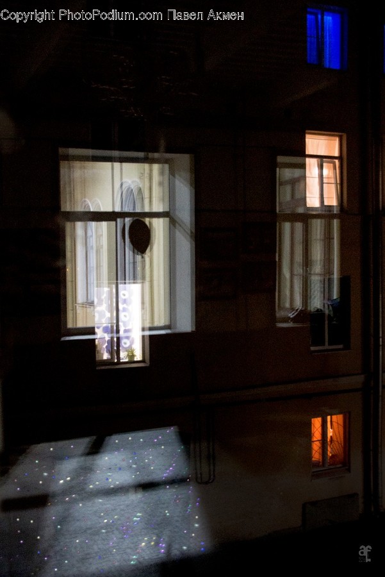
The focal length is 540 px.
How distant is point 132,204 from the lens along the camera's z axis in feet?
14.4

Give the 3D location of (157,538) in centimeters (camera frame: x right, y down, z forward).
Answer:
(-28, 204, 441)

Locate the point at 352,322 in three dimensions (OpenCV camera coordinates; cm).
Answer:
(162, 34, 549)

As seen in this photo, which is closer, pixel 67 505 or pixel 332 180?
pixel 67 505

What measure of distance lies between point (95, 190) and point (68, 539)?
2.69 m

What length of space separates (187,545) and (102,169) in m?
3.16

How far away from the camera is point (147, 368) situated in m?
4.54

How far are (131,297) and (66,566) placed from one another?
2110mm

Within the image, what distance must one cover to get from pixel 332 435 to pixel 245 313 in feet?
5.43

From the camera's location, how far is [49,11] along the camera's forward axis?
410 centimetres

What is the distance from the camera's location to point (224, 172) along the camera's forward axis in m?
4.78

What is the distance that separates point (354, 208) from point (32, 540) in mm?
4143

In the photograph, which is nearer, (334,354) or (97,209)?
(97,209)

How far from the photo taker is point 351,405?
5.43 m

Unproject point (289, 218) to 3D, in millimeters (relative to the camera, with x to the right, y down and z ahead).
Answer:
(915, -659, 5086)

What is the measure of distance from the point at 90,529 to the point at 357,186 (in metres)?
4.01

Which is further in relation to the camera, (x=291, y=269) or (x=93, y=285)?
(x=291, y=269)

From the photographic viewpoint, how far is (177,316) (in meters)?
4.60

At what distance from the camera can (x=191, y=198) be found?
4.65 metres

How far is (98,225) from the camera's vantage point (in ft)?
14.0

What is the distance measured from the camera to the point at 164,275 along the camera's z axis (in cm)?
454
